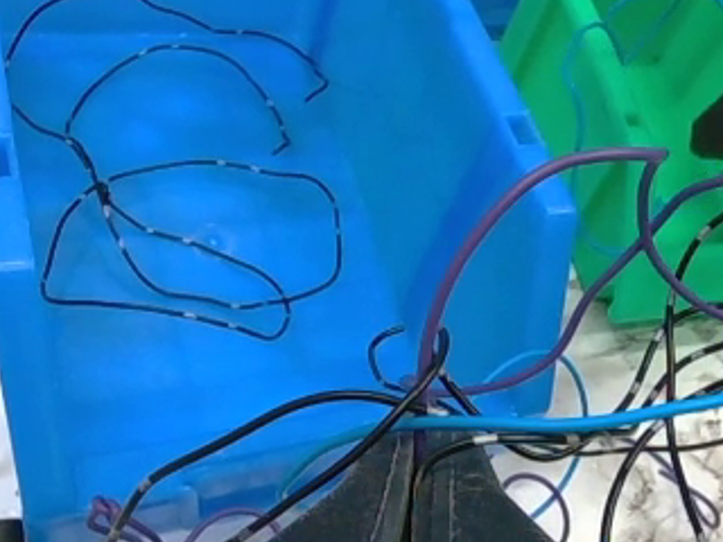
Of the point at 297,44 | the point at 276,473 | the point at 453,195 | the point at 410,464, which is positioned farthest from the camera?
the point at 297,44

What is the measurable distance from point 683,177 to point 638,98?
0.189 ft

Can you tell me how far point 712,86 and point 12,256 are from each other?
360mm

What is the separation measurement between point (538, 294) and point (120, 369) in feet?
0.47

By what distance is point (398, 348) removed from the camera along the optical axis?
33.4 centimetres

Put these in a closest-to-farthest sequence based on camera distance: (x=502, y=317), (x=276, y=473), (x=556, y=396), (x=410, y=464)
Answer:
(x=410, y=464), (x=276, y=473), (x=502, y=317), (x=556, y=396)

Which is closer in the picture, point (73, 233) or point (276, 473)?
point (276, 473)

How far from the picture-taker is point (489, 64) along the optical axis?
10.72 inches

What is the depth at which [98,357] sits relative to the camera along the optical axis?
30.7 cm

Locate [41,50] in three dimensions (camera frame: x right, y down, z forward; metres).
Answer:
(-0.126, -0.087, 0.376)

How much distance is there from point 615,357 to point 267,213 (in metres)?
0.15

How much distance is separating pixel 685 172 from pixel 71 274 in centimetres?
28.6

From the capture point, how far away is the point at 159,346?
0.32 metres

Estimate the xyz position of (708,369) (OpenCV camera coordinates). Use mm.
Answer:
(151, 43, 370)

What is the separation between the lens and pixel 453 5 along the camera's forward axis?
285 mm

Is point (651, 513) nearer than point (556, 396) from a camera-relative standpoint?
Yes

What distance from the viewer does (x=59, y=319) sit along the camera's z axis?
0.31 m

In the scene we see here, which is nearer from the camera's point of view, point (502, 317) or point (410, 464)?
point (410, 464)

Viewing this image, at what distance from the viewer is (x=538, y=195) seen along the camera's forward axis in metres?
0.24

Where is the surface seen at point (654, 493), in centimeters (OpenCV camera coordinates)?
(11.3, 8.6, 32.9)

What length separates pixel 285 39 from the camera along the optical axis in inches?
16.28

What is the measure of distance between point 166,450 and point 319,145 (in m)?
0.18

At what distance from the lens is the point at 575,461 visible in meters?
0.33
